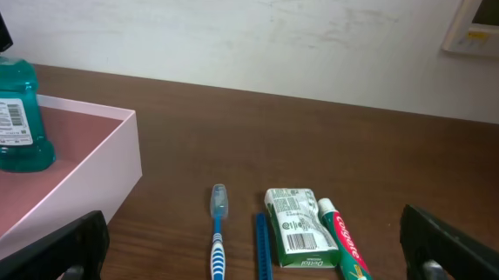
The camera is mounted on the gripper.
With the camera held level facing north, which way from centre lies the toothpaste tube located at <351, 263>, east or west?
East.
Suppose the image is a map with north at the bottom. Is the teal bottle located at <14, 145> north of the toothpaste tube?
No.
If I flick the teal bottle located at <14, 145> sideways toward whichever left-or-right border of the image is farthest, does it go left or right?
Right.
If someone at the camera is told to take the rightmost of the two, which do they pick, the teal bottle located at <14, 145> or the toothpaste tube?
The toothpaste tube.
